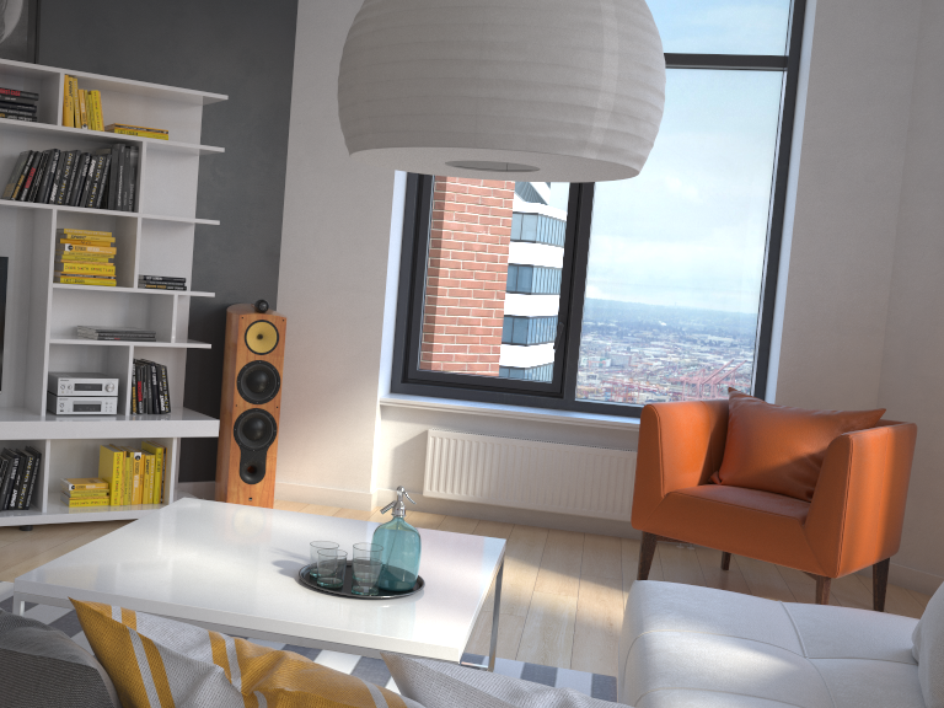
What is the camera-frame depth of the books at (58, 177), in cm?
497.7
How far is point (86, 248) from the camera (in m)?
5.12
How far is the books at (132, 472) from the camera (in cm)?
522.9
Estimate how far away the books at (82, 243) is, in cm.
512.9
